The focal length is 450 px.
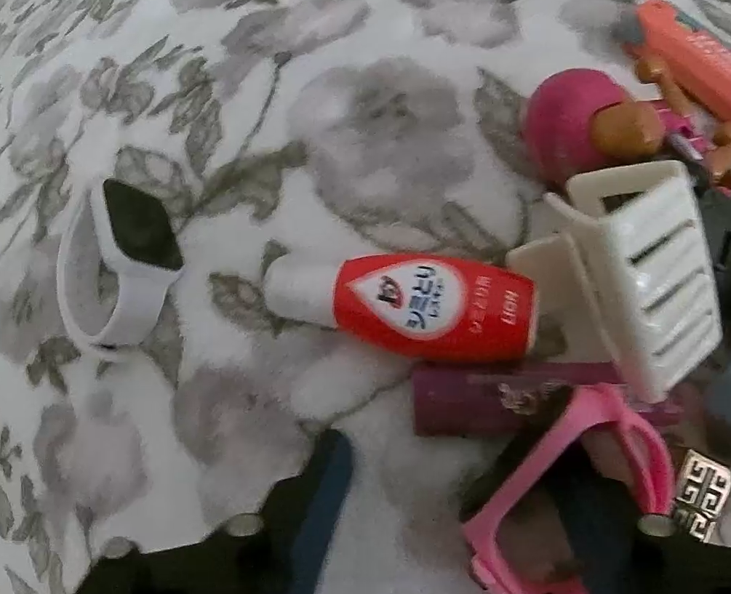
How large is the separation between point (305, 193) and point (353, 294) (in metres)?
0.050

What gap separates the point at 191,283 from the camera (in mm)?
146

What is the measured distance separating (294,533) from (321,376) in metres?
0.056

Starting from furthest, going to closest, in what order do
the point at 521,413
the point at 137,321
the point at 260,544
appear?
the point at 137,321
the point at 521,413
the point at 260,544

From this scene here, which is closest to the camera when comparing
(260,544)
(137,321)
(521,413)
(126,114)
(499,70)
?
(260,544)

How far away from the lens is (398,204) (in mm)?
141

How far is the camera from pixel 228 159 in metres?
0.158

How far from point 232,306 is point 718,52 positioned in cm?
21.1

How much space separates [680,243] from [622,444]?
0.158 feet

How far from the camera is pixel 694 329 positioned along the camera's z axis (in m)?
0.085

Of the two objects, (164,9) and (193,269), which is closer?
(193,269)

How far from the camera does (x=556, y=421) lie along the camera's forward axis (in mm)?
90

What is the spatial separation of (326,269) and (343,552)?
8.1 cm

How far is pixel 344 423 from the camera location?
125 millimetres

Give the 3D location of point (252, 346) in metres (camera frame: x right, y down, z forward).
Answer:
(-0.035, 0.015, 0.136)

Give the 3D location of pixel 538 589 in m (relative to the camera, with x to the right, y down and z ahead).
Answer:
(0.046, 0.083, 0.099)

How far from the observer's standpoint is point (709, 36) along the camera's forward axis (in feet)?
0.406

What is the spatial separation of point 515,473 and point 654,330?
0.147 ft

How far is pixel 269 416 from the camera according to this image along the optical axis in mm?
129

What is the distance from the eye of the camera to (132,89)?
183 millimetres

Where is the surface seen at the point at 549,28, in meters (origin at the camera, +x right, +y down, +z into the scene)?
(0.073, -0.118, 0.155)

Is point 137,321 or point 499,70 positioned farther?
point 499,70

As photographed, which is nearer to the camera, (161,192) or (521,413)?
(521,413)
